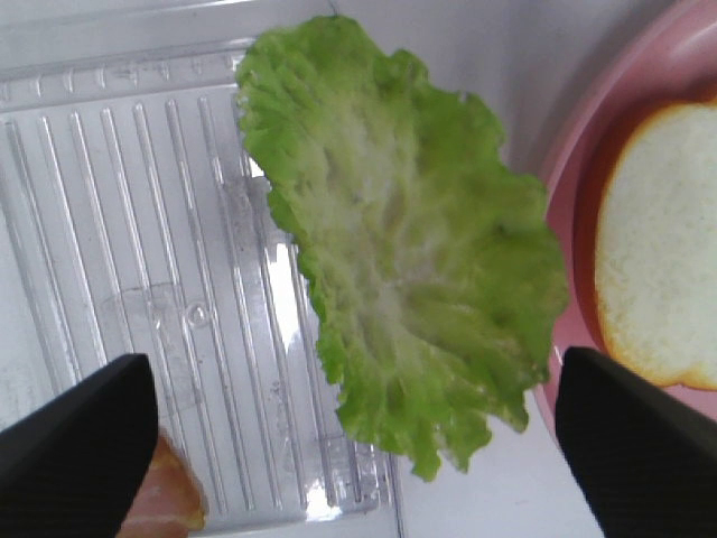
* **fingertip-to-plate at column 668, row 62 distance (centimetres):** 14
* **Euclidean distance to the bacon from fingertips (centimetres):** 14
